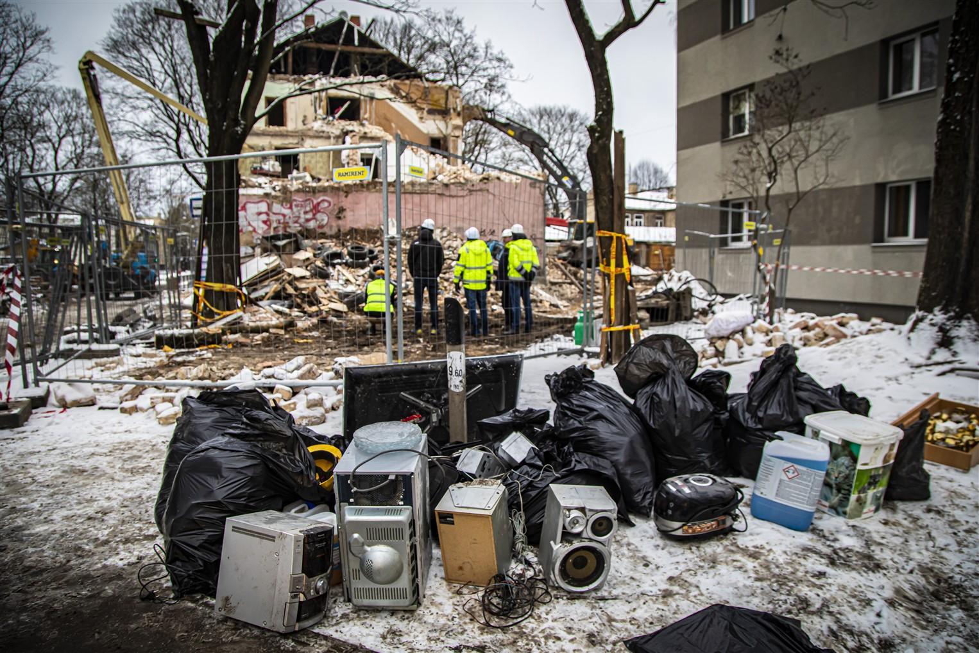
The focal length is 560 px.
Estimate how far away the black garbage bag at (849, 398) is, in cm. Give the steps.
Edges: (828, 389), (869, 411)
Actual span ~ 32.2 cm
Span in pixels = sqrt((869 - 828)**2 + (411 - 389)**2) = 47 px
Distance from the camera = focal length * actual span / span in pixels = 560 * 32.2 / 47 = 383.7 cm
